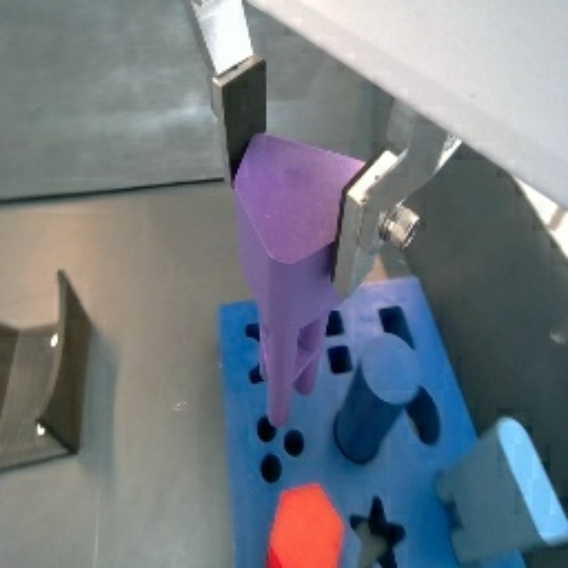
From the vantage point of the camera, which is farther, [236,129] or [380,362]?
[380,362]

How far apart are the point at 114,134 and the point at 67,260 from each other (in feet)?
0.503

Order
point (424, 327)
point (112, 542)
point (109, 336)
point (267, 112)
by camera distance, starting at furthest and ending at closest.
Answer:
point (267, 112)
point (109, 336)
point (424, 327)
point (112, 542)

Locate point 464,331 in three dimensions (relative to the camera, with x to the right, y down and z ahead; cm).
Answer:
(21.3, 4.1, 39.1)

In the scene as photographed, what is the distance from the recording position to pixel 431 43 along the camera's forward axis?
65 millimetres

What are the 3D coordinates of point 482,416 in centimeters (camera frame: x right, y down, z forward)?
(21.9, 10.6, 36.7)

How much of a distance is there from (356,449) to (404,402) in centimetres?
7.8

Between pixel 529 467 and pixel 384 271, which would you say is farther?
pixel 384 271

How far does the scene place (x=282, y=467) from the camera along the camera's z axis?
299 mm

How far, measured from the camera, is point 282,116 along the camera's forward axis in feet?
1.741

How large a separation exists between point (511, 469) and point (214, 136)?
465 mm

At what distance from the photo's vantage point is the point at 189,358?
1.300ft

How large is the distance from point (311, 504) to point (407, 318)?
0.226 meters

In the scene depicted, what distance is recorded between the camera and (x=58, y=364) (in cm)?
32.4

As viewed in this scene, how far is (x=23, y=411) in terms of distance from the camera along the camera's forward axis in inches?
13.92

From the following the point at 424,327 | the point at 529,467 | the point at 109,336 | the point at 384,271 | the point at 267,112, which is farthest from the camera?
the point at 267,112

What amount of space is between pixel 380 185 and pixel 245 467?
0.248 meters

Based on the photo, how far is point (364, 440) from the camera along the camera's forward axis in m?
0.271

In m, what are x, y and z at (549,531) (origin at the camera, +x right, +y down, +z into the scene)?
(0.152, 0.104, 0.193)

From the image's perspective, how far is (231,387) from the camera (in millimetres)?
329

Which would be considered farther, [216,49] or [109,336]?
[109,336]

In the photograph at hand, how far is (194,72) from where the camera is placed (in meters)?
0.502

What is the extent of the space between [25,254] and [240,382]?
0.335 metres
